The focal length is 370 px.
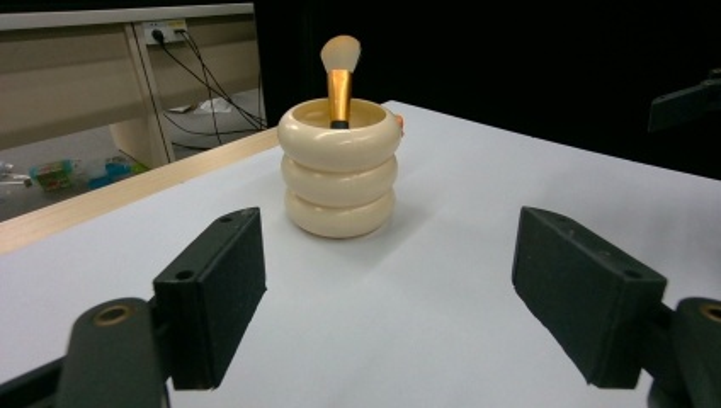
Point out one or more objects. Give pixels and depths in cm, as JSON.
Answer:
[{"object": "cup", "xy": [337, 170], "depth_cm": 28.7}]

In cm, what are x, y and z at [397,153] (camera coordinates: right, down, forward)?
(4.7, -6.6, 48.1)

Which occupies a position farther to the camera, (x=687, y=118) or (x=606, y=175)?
(x=606, y=175)

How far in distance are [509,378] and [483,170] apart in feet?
0.896

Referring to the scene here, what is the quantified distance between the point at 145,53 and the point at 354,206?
155.2 centimetres

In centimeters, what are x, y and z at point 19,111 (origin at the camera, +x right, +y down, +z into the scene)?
(-115.8, -31.6, 124.5)

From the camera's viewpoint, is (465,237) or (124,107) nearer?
(465,237)

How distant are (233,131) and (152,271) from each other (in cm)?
209.3

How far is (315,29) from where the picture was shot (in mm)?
1305

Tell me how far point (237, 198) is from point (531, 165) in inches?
13.92

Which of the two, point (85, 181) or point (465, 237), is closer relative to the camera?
point (465, 237)

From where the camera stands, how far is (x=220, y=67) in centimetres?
171.7

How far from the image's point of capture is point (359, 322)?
25.2cm

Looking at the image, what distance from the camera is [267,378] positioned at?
0.706 feet

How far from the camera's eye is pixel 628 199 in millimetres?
397

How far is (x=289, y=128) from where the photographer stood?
0.289m

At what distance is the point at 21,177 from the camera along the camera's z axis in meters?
1.737

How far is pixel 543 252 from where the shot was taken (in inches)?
3.55
